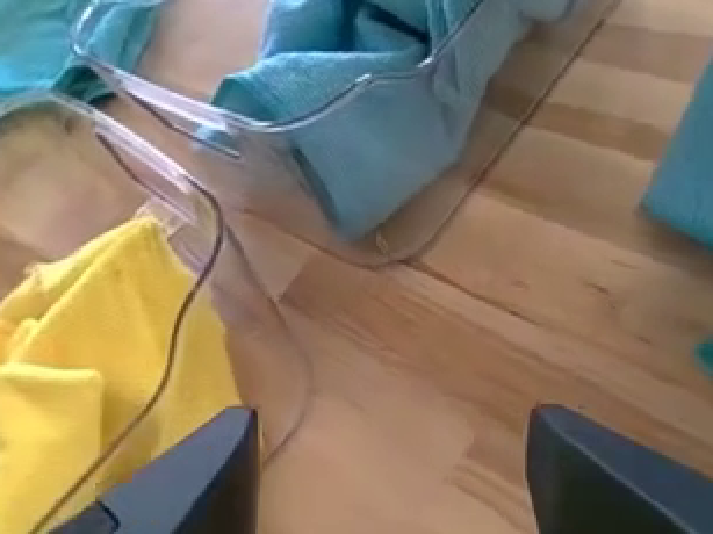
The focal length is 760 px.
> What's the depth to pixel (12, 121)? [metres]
0.519 m
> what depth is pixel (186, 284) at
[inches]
12.2 in
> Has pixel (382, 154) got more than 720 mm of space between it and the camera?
no
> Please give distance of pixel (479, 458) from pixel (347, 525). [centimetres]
5.6 cm
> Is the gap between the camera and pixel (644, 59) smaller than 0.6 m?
yes
